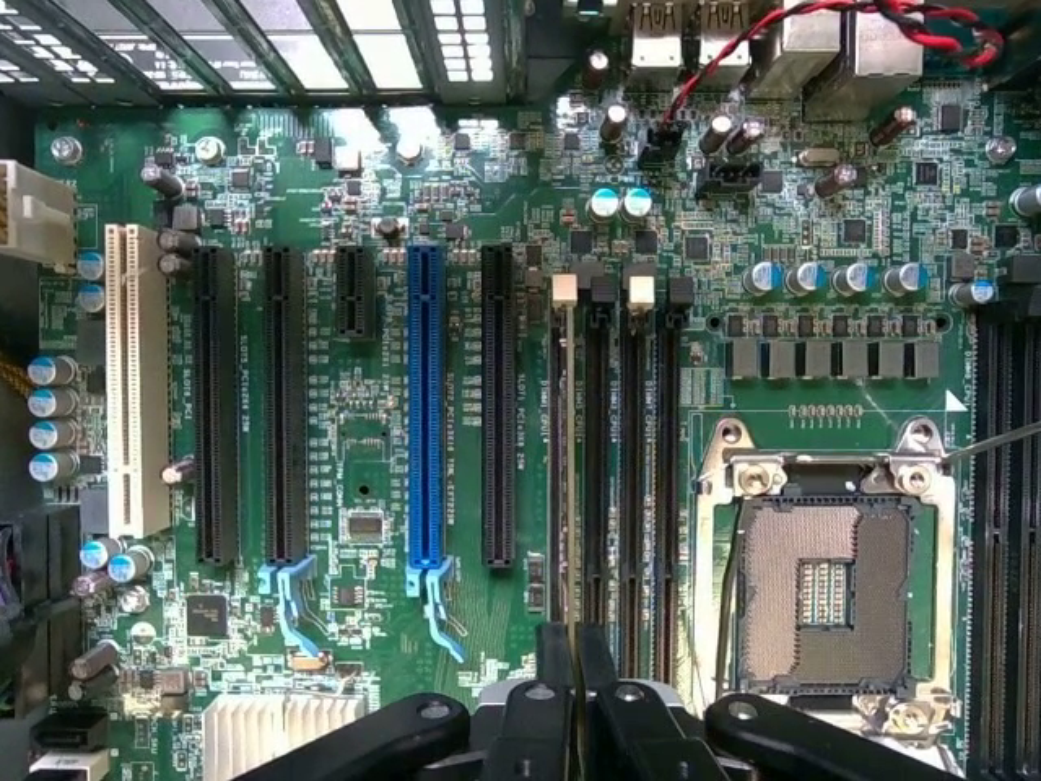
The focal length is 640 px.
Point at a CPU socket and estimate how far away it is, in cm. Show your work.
Position in the image: (822, 594)
Edge pixels: (693, 576), (955, 580)
Apparent span = sqrt((955 - 693)^2 + (580 - 576)^2) = 262 px
True span ≈ 7.8 cm
Depth = focal length * true span / apparent span = 640 * 7.8 / 262 = 19.1 cm
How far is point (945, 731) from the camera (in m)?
0.188
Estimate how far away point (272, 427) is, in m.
0.183
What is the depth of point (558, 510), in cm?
18.8
